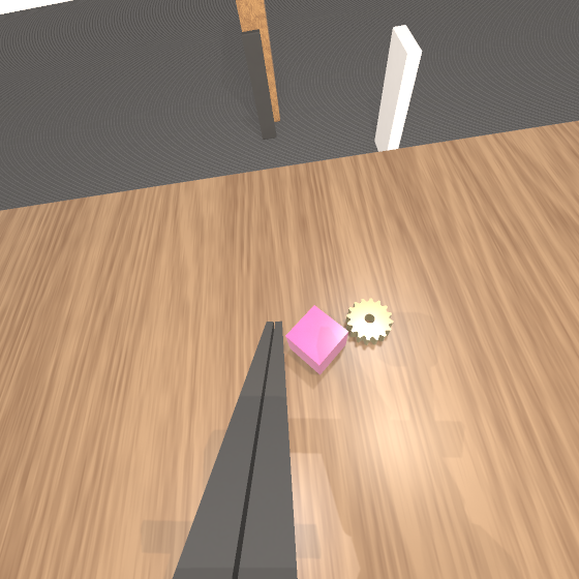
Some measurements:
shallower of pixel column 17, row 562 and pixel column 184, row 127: pixel column 17, row 562
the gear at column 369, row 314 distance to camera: 283 millimetres
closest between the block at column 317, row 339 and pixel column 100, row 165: the block at column 317, row 339
